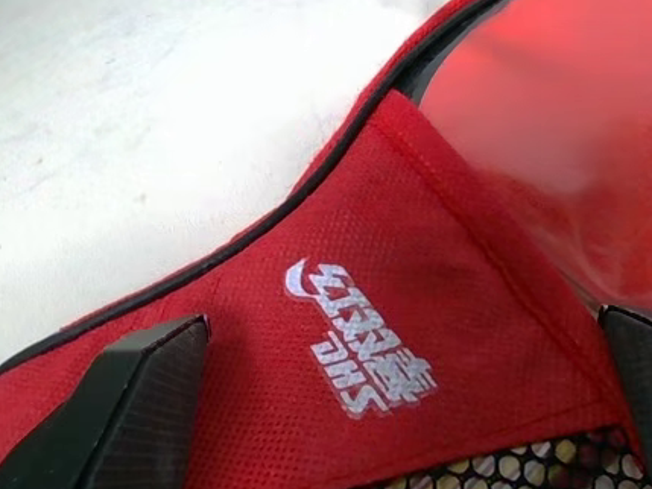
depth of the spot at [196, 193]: 15.0 centimeters
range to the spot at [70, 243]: 14.8 centimeters
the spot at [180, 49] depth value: 18.1 centimeters
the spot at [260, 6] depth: 18.6 centimeters
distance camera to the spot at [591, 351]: 9.7 centimeters
